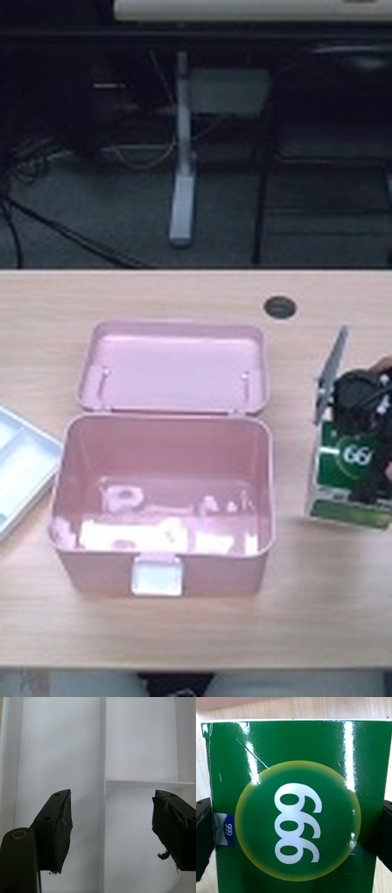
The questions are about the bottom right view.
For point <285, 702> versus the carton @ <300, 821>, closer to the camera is the carton @ <300, 821>.
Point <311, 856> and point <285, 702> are 8 inches apart.
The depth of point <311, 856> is 3 inches.
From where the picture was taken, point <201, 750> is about 8 inches away.
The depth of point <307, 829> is 3 inches.
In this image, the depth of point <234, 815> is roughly 3 inches.
